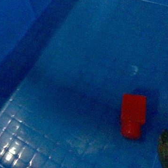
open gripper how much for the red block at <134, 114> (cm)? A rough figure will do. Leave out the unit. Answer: 3
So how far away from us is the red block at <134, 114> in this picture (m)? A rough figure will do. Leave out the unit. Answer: 0.26
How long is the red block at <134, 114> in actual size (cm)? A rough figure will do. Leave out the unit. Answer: 6
